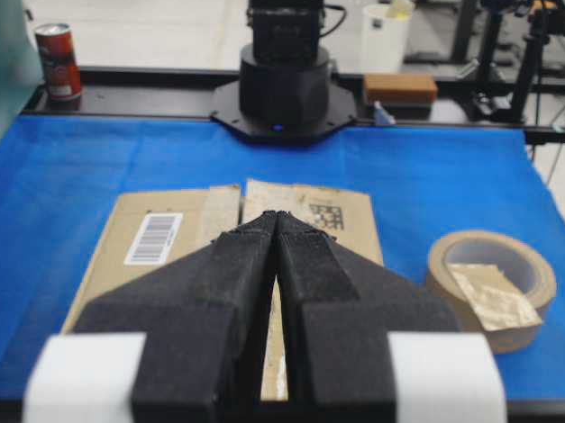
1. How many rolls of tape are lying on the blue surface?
There is one roll of tape on the blue surface.
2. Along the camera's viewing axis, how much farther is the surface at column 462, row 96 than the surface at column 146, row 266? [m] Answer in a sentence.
Depth-wise, the surface at column 462, row 96 exceeds the surface at column 146, row 266 by 0.525 m.
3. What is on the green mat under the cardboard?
The mat is blue, not green.
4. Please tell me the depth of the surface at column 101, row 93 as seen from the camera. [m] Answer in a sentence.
The scene depth at the surface at column 101, row 93 is 0.904 m.
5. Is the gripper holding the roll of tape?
No, the gripper isn't holding the roll of tape.
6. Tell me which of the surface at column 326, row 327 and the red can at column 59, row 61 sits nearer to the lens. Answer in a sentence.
Between the surface at column 326, row 327 and the red can at column 59, row 61, the one that comes first in depth is the surface at column 326, row 327.
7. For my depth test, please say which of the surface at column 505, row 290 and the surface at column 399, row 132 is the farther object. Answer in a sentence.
Of the surface at column 505, row 290 and the surface at column 399, row 132, the more distant from the viewpoint is the surface at column 399, row 132.
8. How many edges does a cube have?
A cube has twelve edges.
